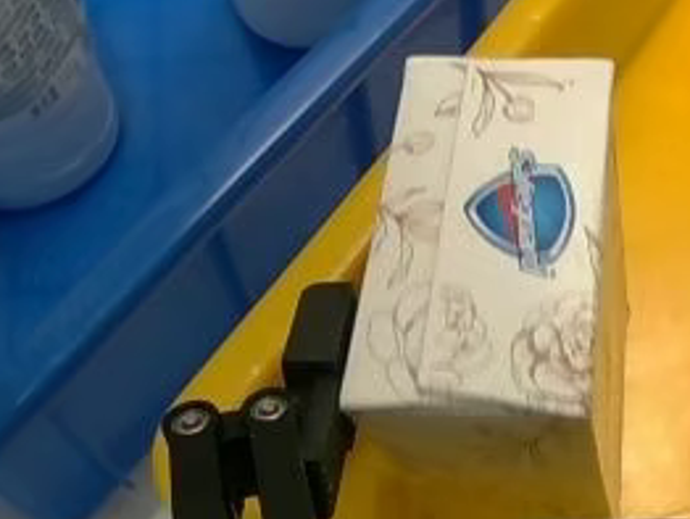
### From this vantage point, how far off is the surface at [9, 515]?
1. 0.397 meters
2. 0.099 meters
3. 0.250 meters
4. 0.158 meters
3. 0.250 meters

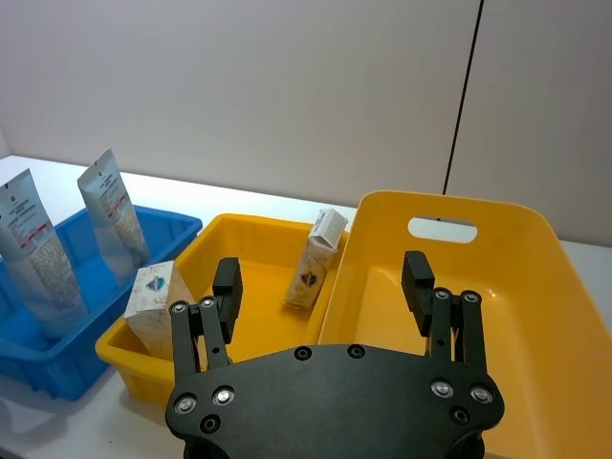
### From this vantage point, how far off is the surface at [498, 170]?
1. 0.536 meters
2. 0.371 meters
1. 0.536 meters

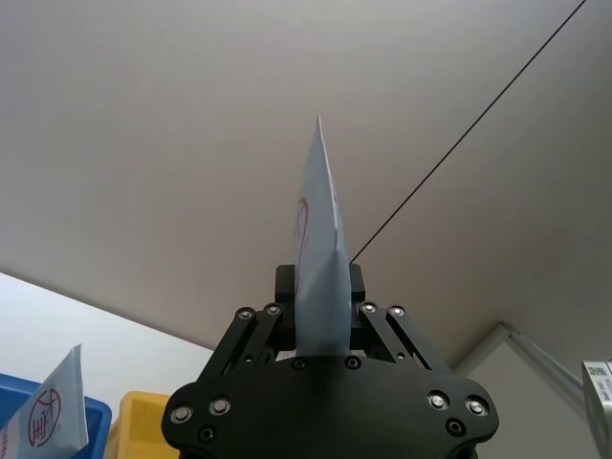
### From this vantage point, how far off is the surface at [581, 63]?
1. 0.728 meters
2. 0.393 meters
1. 0.728 meters

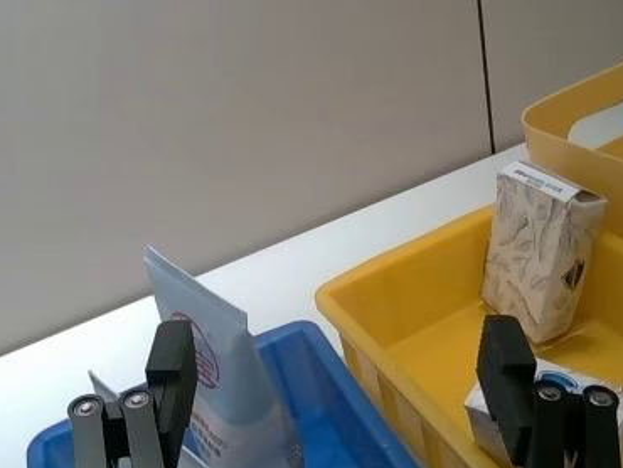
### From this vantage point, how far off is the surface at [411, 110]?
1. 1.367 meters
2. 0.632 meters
2. 0.632 meters

